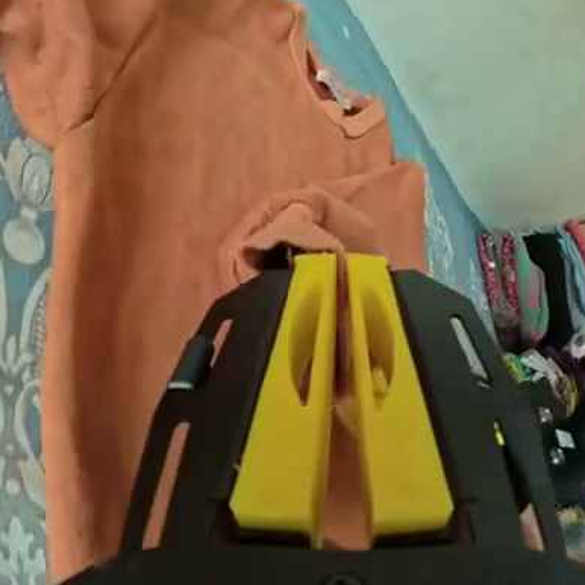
3D dist the spot at pixel [508, 202] to the spot at pixel [484, 184] ... 0.9 ft
3D dist the spot at pixel [375, 34] to the spot at pixel [71, 494] ... 4.5 ft
3D dist the spot at pixel [432, 117] to the spot at pixel [575, 118] ... 2.2 ft
the spot at pixel [484, 184] rearward offset from the spot at pixel [432, 117] ... 1.4 ft
the spot at pixel [71, 494] compared to the spot at pixel [508, 202], nearer ... the spot at pixel [71, 494]
the spot at pixel [249, 8] observed depth ... 1.6 ft
the spot at pixel [375, 34] depth ... 3.8 ft
